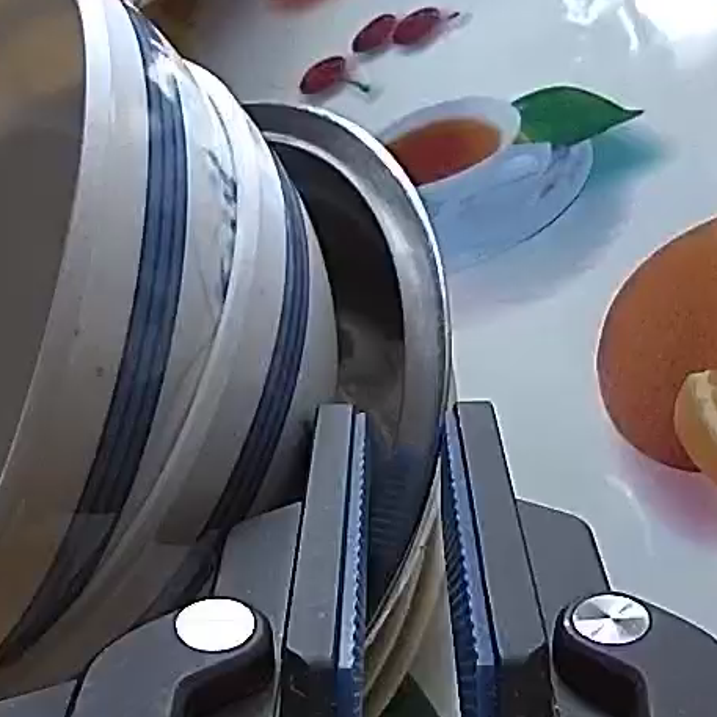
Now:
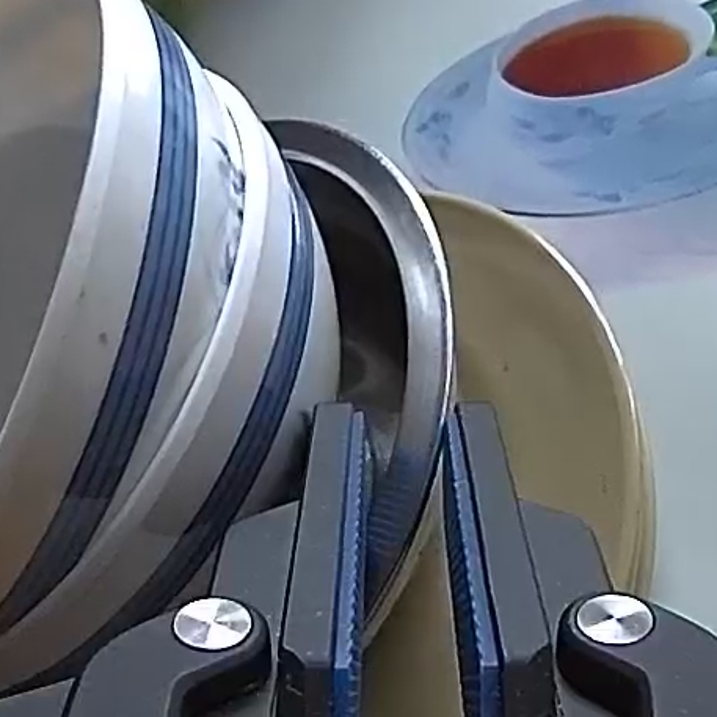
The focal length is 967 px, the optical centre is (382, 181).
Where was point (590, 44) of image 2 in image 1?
[427, 144]
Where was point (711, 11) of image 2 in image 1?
[519, 107]
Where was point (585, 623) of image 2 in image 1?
on the gripper
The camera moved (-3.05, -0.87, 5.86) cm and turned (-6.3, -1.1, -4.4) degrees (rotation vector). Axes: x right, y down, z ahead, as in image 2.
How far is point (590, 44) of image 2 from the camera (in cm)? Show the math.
Same point in image 1: (427, 144)
Lens distortion: small
Corrected for the turn = (427, 144) rotated by (6.3, 1.1, 4.4) degrees = (453, 41)
Parallax in x = 453 - 590 = -137 px
Pixels from centre = 453 - 382 = 71 px
Depth = (focal length × move right - pixels from centre × move ahead) / parallax = (967 × (-3.05) - 71 × 5.86) / (-137) = (-2949.35 - 416.06) / (-137) = -3365.41 / (-137) = 24.6 cm
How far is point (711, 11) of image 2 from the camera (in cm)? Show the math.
Same point in image 1: (519, 107)
Lens distortion: too large to triangulate
Estimated depth ≈ 22.0 cm
